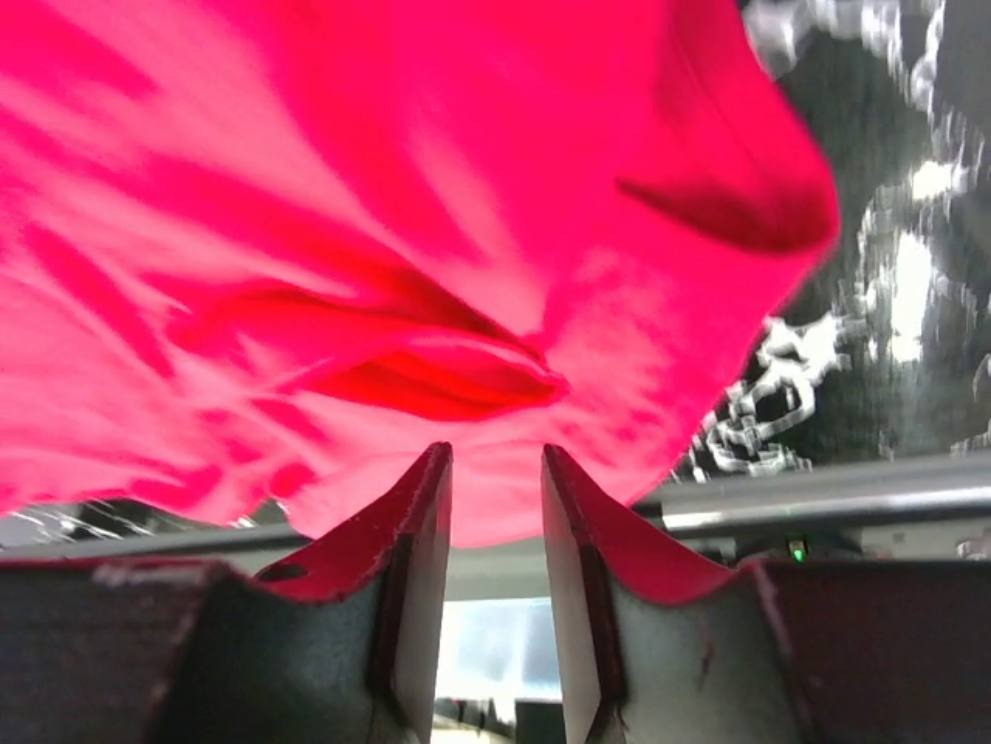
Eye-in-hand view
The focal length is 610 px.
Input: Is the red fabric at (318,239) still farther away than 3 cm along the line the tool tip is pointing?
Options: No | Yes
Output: Yes
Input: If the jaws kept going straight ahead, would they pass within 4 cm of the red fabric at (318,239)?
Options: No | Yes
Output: No
